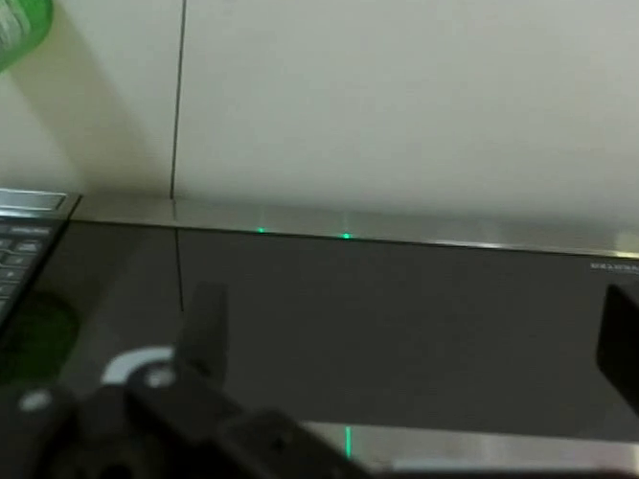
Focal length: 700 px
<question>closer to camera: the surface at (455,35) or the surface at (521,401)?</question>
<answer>surface at (521,401)</answer>
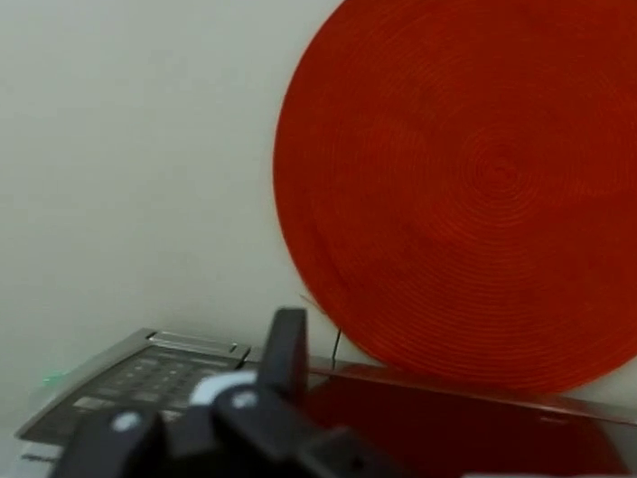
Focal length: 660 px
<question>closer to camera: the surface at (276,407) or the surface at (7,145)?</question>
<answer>surface at (276,407)</answer>
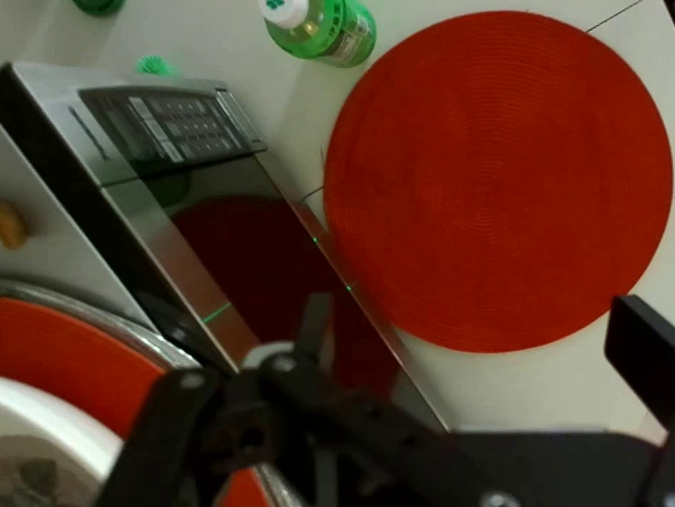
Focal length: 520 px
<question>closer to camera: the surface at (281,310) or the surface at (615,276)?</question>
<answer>surface at (281,310)</answer>
